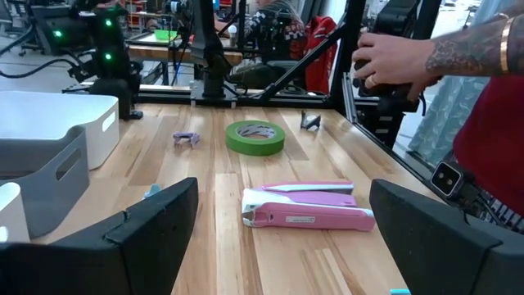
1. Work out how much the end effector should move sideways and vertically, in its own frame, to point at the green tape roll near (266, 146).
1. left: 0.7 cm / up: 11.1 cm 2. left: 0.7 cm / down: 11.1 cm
2
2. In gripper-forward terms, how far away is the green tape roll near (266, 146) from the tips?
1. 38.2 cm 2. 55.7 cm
1
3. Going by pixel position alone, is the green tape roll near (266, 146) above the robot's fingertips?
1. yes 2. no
1
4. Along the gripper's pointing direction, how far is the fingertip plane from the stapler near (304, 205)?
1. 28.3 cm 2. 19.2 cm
2
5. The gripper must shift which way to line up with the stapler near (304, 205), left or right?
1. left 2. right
2
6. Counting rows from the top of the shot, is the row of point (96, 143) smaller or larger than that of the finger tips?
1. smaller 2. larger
1
